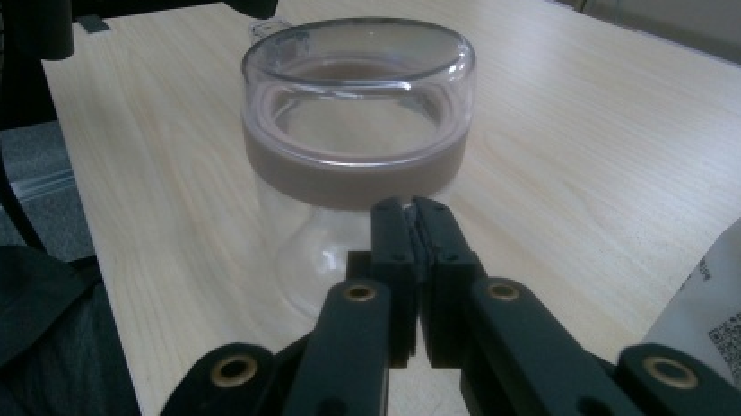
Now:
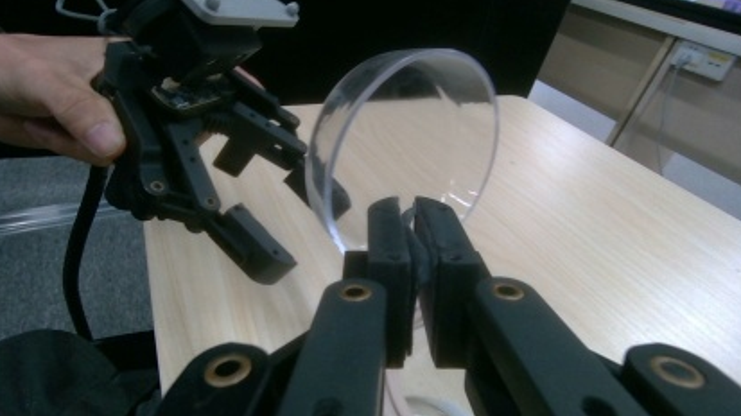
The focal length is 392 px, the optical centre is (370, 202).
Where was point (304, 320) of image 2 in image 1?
[231, 170]
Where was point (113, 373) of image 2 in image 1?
[68, 270]
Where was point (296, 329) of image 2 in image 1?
[225, 178]
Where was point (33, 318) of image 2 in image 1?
hidden
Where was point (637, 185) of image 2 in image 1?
[575, 30]
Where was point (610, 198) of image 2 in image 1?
[547, 42]
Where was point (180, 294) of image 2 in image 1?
[102, 167]
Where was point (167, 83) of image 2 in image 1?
out of view
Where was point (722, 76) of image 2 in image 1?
out of view
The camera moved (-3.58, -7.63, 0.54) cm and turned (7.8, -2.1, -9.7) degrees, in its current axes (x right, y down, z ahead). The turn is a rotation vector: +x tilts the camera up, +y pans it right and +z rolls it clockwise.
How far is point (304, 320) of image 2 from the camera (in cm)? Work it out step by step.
Match in image 1: (231, 170)
Lens distortion: small
With the camera's turn undone = (231, 170) rotated by (-7.8, 2.1, 9.7) degrees = (250, 202)
Disparity in y = 202 - 320 = -118 px
Pixels from centre = 202 - 202 = 0 px
Depth = (focal length × move down - pixels from centre × move ahead) / disparity = (392 × (-7.63) - 0 × 0.54) / (-118) = (-2990.96 - 0) / (-118) = -2990.96 / (-118) = 25.3 cm
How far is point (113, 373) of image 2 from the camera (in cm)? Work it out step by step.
Match in image 1: (68, 270)
Lens distortion: small
With the camera's turn undone = (68, 270) rotated by (-7.8, 2.1, 9.7) degrees = (72, 272)
Disparity in y = 272 - 373 = -101 px
Pixels from centre = 272 - 202 = 70 px
Depth = (focal length × move down - pixels from centre × move ahead) / disparity = (392 × (-7.63) - 70 × 0.54) / (-101) = (-2990.96 - 37.8) / (-101) = -3028.76 / (-101) = 30.0 cm
